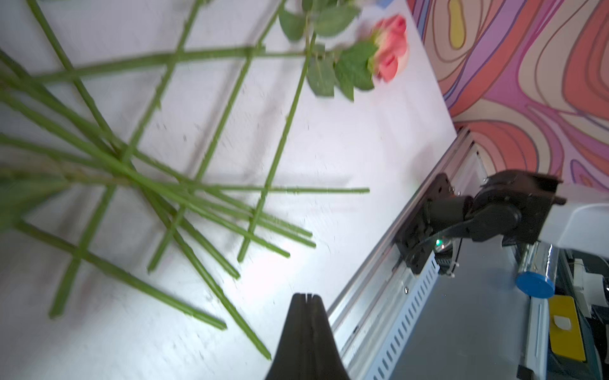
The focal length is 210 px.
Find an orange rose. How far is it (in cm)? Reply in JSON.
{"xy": [390, 60], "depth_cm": 29.9}
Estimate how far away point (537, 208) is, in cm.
23.5
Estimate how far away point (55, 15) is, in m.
0.147
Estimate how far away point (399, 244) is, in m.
0.315
